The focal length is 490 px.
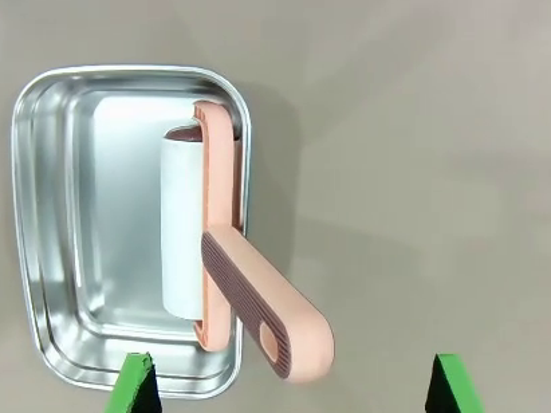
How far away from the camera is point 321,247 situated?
30.6 cm

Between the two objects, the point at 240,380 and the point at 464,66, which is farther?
the point at 240,380

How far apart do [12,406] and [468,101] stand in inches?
16.38

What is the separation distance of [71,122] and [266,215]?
5.33 inches

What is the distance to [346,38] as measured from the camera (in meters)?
0.274

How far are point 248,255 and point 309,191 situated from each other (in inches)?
4.09

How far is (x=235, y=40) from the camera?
0.276 meters

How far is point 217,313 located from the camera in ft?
0.840

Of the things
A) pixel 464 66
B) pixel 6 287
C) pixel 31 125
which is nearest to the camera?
pixel 31 125

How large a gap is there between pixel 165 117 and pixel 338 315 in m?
0.170

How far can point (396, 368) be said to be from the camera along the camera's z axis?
0.328 meters

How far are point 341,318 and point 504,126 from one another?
0.546 feet

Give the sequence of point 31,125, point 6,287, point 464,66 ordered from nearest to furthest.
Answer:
point 31,125 → point 464,66 → point 6,287

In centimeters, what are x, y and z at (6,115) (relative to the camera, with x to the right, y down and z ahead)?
(-17.9, -6.2, 28.6)

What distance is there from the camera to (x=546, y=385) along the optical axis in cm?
33.3

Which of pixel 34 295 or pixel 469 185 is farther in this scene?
pixel 469 185

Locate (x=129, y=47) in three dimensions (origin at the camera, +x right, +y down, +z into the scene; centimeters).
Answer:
(-8.9, -9.7, 27.7)

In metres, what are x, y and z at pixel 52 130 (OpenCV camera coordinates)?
(-0.134, -0.047, 0.270)

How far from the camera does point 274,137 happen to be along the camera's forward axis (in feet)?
0.949

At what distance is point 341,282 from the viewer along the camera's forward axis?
1.022 feet

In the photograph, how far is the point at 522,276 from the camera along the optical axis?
310 mm

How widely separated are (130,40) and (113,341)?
19.5 cm

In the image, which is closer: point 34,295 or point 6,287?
point 34,295
